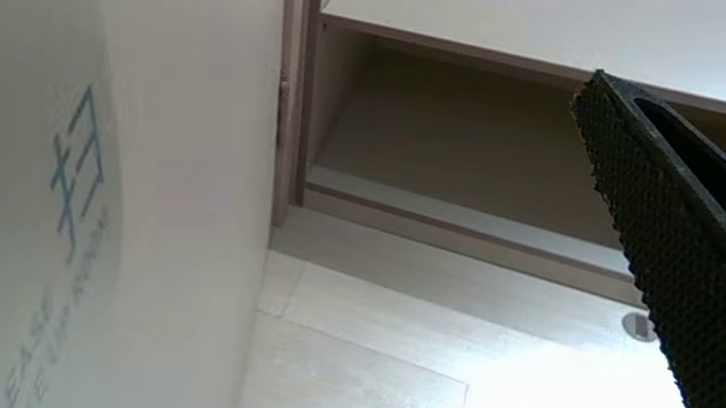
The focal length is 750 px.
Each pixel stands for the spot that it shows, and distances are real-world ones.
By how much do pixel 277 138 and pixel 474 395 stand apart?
459 mm

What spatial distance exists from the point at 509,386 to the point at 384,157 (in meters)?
0.42

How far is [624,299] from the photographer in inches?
50.15

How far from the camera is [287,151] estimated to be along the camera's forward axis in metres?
1.15

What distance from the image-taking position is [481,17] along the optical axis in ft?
3.65

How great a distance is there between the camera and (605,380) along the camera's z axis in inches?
46.55

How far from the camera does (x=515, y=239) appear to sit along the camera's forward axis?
1.25 m

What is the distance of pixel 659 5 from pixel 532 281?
46.4 cm

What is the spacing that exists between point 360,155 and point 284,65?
299 millimetres

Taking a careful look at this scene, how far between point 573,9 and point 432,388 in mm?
589

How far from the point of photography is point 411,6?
1111 mm

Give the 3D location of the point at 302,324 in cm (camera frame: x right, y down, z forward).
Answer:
(-9.6, 17.8, 113.5)

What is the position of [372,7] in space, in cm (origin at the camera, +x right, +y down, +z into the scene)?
(1.1, -29.1, 109.9)

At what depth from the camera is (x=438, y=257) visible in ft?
4.17

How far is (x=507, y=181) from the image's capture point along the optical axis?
1330 millimetres

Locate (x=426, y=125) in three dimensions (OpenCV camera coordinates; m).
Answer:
(0.109, -0.146, 1.390)

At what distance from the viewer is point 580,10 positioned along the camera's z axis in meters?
1.15

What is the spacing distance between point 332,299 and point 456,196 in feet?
0.92
